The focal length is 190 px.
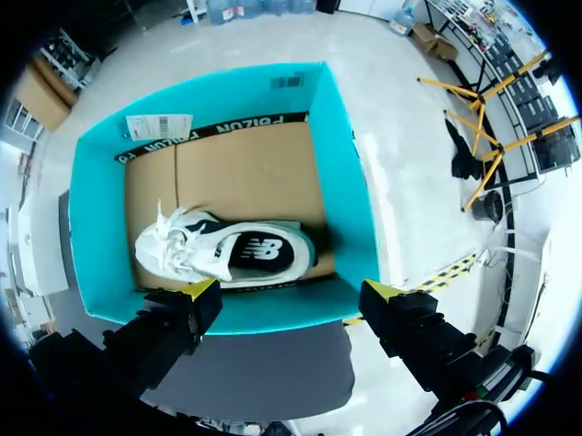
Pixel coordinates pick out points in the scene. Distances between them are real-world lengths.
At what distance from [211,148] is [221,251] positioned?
8.10 inches

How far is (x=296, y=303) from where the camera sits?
21.6 cm

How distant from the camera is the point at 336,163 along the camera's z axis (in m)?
0.224

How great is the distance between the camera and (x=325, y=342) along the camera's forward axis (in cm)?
30.9

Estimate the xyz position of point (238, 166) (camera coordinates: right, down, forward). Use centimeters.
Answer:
(-8.9, -8.7, 31.4)

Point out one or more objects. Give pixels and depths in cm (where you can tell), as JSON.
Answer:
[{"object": "white paper tag", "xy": [160, 127], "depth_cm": 23.4}, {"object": "open teal cardboard shoebox", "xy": [93, 218]}, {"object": "dark insole", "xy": [261, 251], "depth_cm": 26.6}]

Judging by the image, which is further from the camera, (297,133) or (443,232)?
(443,232)

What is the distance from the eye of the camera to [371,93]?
1191 mm

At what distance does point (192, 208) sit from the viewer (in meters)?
0.306

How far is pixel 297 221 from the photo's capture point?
31.3 cm

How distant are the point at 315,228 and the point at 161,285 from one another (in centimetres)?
30.3

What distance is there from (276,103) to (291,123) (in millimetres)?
71

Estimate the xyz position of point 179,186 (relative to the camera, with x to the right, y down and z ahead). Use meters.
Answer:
(-0.199, -0.055, 0.305)

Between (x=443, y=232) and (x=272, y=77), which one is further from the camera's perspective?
(x=443, y=232)

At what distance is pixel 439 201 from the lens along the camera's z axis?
3.865 feet

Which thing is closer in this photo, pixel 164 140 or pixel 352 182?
pixel 352 182

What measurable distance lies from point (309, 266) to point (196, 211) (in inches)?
8.40

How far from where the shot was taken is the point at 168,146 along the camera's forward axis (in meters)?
0.304
